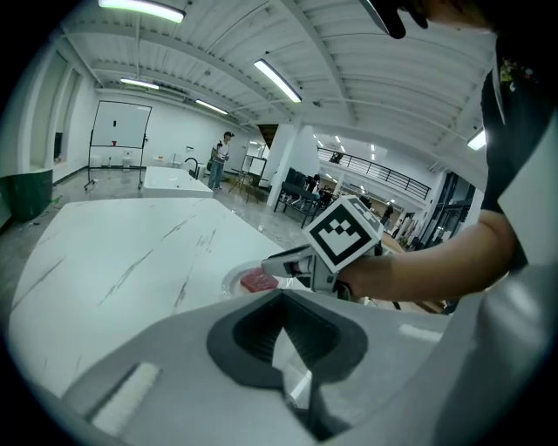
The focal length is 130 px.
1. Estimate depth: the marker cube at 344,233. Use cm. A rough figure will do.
14 cm
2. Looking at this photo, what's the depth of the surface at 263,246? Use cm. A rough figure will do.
44 cm
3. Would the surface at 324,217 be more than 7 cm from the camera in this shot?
yes
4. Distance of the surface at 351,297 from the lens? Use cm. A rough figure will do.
16 cm
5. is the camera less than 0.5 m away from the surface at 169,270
yes
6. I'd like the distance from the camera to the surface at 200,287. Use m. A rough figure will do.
0.22 m
